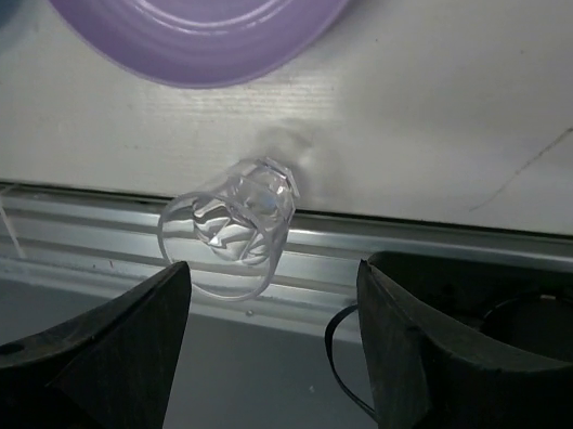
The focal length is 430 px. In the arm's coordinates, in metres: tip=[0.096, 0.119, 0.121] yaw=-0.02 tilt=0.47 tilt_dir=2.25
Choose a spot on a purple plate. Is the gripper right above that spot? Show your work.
Purple plate: at (190, 25)
Going straight down, the gripper lands at: (342, 157)
Error right in the image ≈ -0.085 m
Error up in the image ≈ 0.068 m
Image right, in the arm's axes = (cos(yaw), sin(yaw)) = (cos(-0.02), sin(-0.02)) = (1.000, -0.020)
Image up, in the arm's axes = (-sin(yaw), cos(yaw)) = (0.020, 1.000)
Move = error right * image right + error up * image up = -0.085 * (1.000, -0.020) + 0.068 * (0.020, 1.000) = (-0.084, 0.070) m
Goal = tip + move = (0.096, 0.119) + (-0.084, 0.070) = (0.012, 0.189) m
Length of the move = sqrt((-0.084)^2 + 0.070^2) = 0.109 m
Lined up (within 0.02 m)? 0.109 >= 0.02, so no
